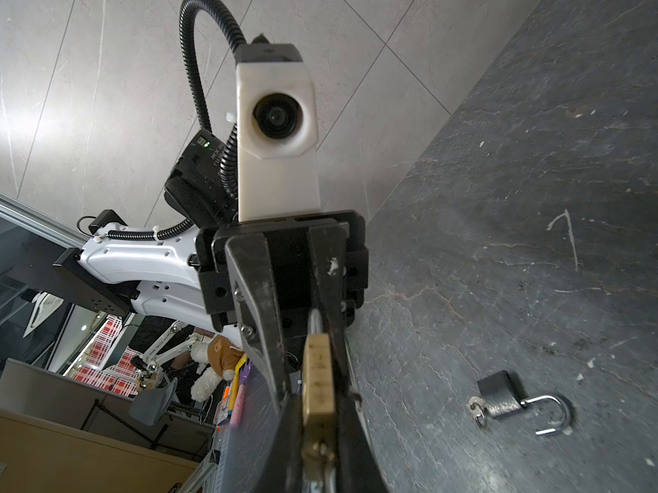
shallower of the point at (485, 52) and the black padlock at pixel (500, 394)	The black padlock at pixel (500, 394)
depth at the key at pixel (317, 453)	73 mm
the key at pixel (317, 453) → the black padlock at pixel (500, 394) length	252 mm
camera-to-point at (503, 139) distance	428 mm
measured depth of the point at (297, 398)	90 mm
